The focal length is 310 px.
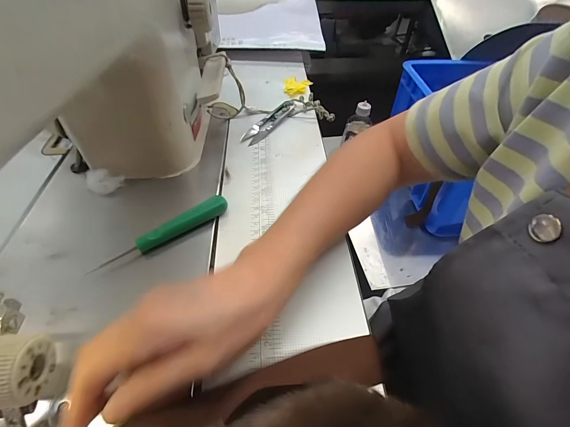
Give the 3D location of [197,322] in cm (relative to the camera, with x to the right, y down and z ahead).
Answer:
(-4.7, 5.8, 16.2)

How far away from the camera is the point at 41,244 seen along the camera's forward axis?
266 millimetres

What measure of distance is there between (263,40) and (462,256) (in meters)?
0.49

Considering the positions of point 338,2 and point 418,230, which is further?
point 338,2

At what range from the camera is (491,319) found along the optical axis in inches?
6.95

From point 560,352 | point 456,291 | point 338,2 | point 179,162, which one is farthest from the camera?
point 338,2

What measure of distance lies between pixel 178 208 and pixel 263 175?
9.9 cm

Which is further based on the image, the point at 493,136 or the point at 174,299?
the point at 493,136

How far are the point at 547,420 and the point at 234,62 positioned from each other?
1.893ft

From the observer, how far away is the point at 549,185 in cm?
16.9

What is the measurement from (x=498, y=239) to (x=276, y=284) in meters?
0.14

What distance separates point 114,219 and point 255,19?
0.55 metres

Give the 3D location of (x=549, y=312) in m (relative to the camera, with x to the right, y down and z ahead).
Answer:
(0.135, 0.051, 0.156)

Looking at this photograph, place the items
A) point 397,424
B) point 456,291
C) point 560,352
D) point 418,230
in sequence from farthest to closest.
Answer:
point 418,230 → point 456,291 → point 397,424 → point 560,352

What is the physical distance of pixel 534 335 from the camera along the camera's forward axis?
0.518 feet

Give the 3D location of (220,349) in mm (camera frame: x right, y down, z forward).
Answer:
(-34, 72, 162)

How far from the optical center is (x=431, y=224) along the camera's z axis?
2.001 ft

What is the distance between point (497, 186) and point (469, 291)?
7.7 centimetres

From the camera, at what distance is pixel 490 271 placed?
18.2 centimetres

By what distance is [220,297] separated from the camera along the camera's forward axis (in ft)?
0.56

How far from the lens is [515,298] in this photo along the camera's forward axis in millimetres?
169

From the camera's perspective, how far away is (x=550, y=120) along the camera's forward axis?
179mm

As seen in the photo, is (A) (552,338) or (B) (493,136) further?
(B) (493,136)
